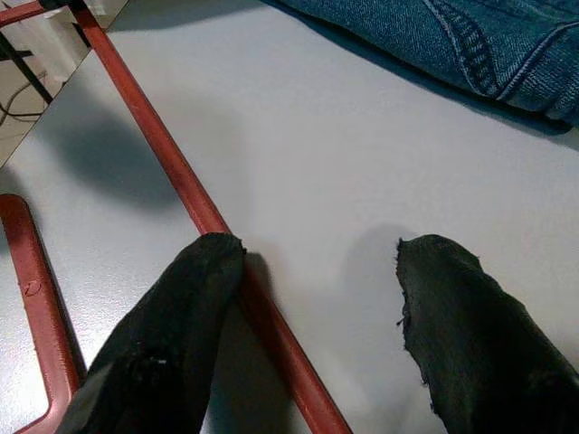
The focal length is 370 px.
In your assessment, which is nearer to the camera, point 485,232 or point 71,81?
point 485,232

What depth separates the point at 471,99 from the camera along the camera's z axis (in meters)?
0.15

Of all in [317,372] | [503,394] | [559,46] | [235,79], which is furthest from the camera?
[235,79]

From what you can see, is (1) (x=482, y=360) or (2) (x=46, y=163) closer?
(1) (x=482, y=360)

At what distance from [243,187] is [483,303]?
0.269ft

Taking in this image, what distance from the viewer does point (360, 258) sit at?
0.360ft

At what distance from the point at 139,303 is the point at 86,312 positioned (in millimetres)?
49

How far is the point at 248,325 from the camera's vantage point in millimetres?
100

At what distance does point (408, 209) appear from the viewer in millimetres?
119

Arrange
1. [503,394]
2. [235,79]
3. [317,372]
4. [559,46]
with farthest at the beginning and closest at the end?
1. [235,79]
2. [559,46]
3. [317,372]
4. [503,394]

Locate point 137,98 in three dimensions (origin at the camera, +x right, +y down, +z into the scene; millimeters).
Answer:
(-65, -50, 153)

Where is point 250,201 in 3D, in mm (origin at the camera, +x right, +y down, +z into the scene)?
(-13, -5, 122)

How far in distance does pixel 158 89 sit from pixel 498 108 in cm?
14.3

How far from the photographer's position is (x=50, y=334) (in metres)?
0.10

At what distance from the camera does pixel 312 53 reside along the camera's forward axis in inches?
6.55

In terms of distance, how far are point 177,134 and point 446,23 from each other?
0.361 ft

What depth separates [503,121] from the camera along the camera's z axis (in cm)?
14.1

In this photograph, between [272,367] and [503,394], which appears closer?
[503,394]

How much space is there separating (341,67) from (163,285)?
0.13 m

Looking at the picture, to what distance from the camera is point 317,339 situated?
0.10 meters

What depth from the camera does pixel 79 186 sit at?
5.11 inches

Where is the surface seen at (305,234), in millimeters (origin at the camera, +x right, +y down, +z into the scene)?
(5, 6, 115)

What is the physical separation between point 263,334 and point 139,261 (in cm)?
4.6
